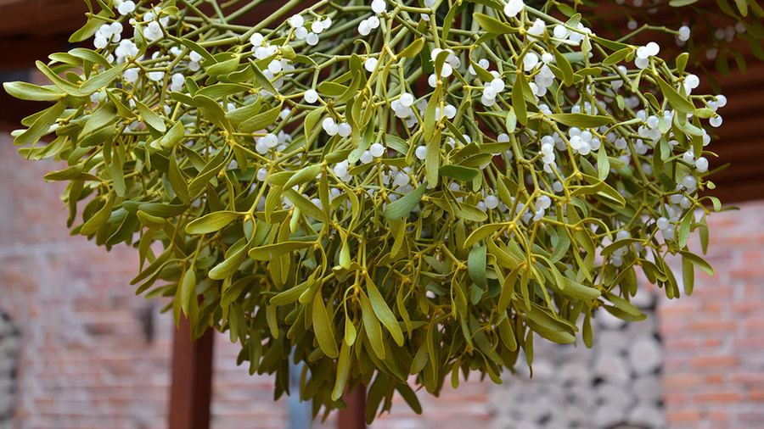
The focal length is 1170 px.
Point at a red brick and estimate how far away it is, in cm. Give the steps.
Pixel: (713, 325)
Opposite edges: (687, 325), (737, 325)
Size in the image = 737 - 687 = 50 px
Real size ≈ 21.0 cm
Depth = focal length · real size / size in the image = 1170 · 21.0 / 50 = 491.4 cm
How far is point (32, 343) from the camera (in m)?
5.988
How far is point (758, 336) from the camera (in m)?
4.849
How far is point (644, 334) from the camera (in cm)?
531.6
